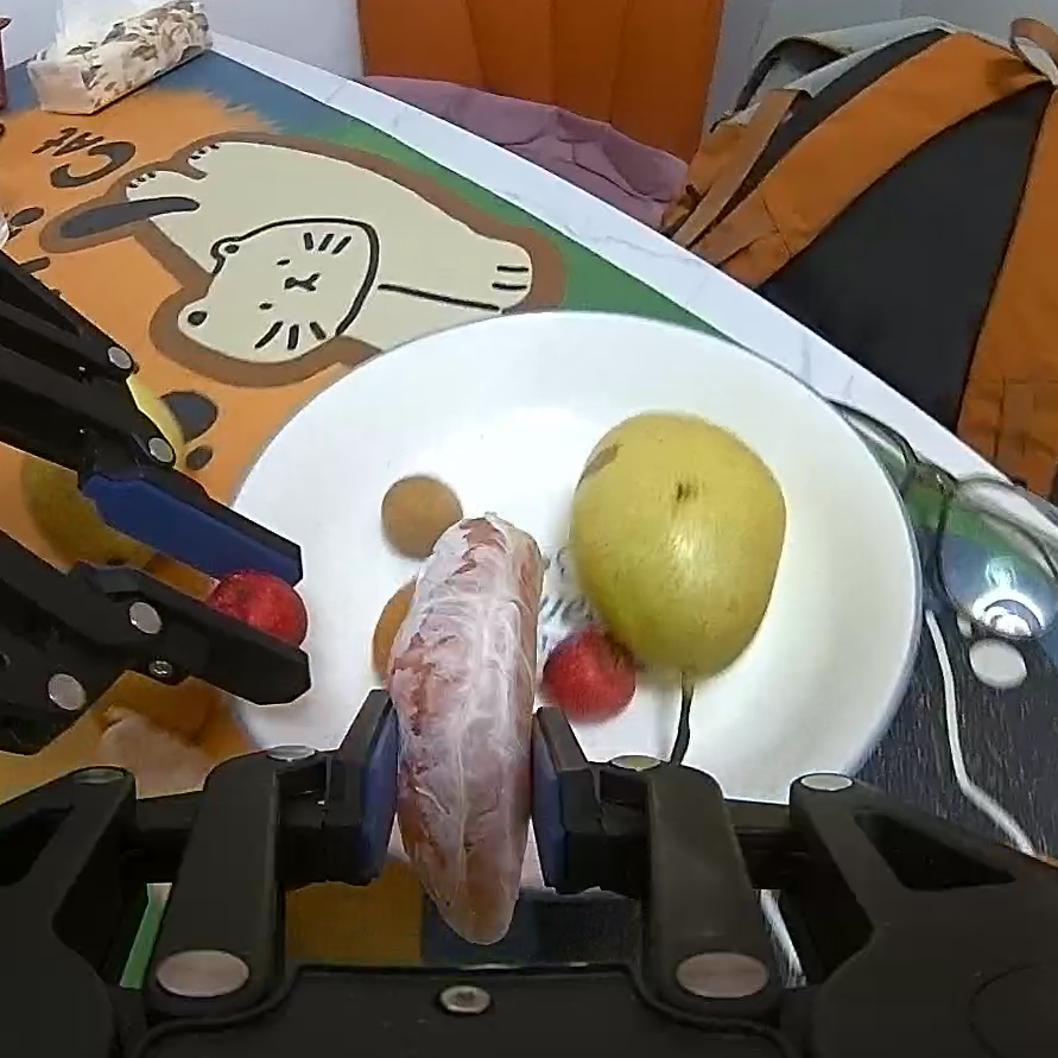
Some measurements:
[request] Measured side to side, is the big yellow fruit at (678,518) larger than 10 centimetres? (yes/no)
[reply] No
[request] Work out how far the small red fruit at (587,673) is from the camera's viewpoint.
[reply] 23.7 centimetres
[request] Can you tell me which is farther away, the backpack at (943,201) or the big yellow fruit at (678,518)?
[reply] The backpack
